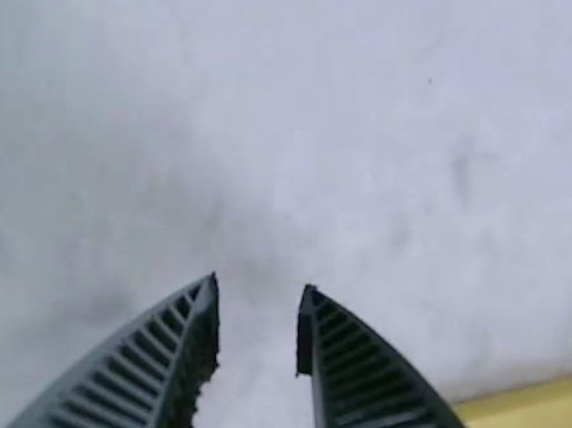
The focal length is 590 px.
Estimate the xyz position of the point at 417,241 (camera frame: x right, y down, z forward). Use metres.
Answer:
(0.030, 0.006, 0.139)

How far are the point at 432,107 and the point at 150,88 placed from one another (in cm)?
6.4

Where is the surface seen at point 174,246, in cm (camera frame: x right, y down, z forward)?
(-2.5, 0.7, 13.1)

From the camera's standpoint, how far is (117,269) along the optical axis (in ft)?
0.43

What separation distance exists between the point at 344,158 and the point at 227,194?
2.8cm

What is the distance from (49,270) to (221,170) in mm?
44

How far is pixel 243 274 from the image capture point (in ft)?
0.44

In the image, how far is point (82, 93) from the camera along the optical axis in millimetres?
125

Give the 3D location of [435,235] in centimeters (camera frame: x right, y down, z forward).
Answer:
(3.4, 0.5, 14.0)

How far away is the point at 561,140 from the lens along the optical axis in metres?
0.14

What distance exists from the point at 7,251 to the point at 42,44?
46 millimetres

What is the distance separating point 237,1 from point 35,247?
70 millimetres

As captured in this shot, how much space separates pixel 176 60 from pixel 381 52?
0.151 feet

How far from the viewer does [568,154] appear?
14.2 cm

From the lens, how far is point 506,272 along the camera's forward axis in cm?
14.3

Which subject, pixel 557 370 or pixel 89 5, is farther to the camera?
pixel 557 370

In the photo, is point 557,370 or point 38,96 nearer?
point 38,96

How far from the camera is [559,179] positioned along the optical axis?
142 mm

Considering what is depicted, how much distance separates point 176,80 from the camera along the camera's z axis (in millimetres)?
127

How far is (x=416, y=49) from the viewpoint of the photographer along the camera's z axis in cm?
13.4
